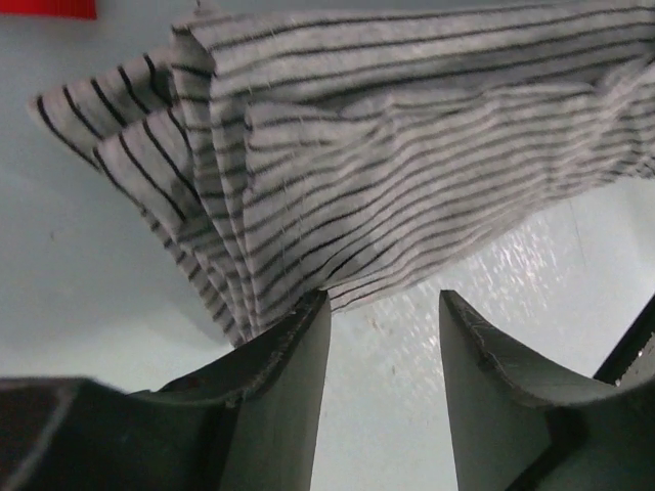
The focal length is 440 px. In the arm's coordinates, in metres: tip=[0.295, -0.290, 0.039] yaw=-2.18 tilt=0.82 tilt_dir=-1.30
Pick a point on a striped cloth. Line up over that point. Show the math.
Striped cloth: at (329, 145)
Going straight down, the gripper lands at: (369, 294)
Error right in the image ≈ -0.023 m
Error up in the image ≈ 0.052 m
Image right, in the arm's axes = (cos(yaw), sin(yaw)) = (cos(-2.18), sin(-2.18)) = (-0.572, -0.820)
Image up, in the arm's axes = (-sin(yaw), cos(yaw)) = (0.820, -0.572)
Move = error right × image right + error up × image up = -0.023 × (-0.572, -0.820) + 0.052 × (0.820, -0.572) = (0.056, -0.011) m
Target = tip + move = (0.295, -0.290) + (0.056, -0.011) = (0.351, -0.301) m
Distance to move = √(0.056² + (-0.011)²) = 0.057 m
Already lined up (within 0.02 m)? 0.057 ≥ 0.02, so no
